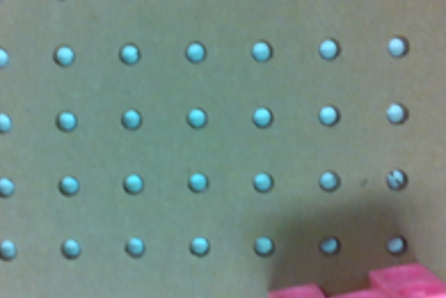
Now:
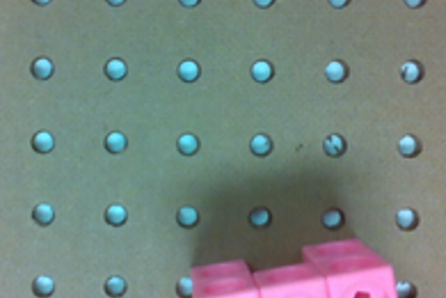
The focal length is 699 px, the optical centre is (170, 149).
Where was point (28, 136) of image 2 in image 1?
[120, 179]
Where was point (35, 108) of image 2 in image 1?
[126, 155]
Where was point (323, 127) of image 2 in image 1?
[386, 163]
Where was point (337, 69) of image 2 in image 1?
[397, 112]
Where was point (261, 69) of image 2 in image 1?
[328, 114]
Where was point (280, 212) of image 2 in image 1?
[347, 240]
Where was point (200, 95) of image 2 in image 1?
[273, 139]
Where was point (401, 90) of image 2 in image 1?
out of view
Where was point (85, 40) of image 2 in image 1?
[169, 93]
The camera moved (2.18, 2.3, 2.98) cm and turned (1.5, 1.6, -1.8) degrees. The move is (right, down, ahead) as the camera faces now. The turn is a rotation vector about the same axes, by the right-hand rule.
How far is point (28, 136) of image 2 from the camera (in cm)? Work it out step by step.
In image 1: (120, 179)
Lens distortion: small
With the camera's turn undone = (120, 179) rotated by (-1.5, -1.6, 1.8) degrees = (99, 196)
Disparity in x = 99 - 28 = 71 px
Pixels from centre = 99 - 170 = -71 px
Depth = (focal length * move right - pixels from centre * move ahead) / disparity = (699 * 2.18 - (-71) * 2.98) / 71 = (1523.82 - (-211.58)) / 71 = 1735.4 / 71 = 24.4 cm
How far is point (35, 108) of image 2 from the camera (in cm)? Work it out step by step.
In image 1: (126, 155)
Lens distortion: small
With the camera's turn undone = (126, 155) rotated by (-1.5, -1.6, 1.8) degrees = (106, 172)
Disparity in x = 106 - 35 = 71 px
Pixels from centre = 106 - 170 = -64 px
Depth = (focal length * move right - pixels from centre * move ahead) / disparity = (699 * 2.18 - (-64) * 2.98) / 71 = (1523.82 - (-190.72)) / 71 = 1714.54 / 71 = 24.1 cm
